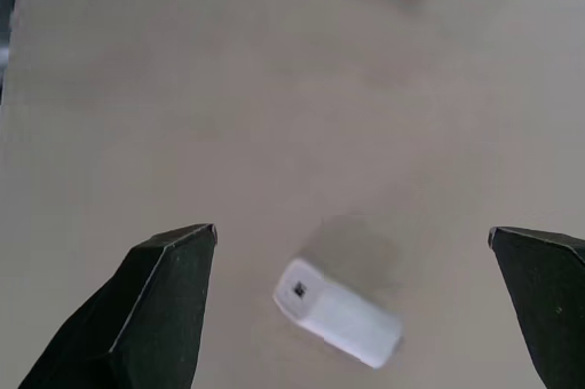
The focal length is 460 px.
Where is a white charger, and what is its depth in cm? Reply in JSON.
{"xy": [339, 312], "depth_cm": 18.9}
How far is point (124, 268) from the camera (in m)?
0.071
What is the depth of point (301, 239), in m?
0.212
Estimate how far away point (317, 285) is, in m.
0.193
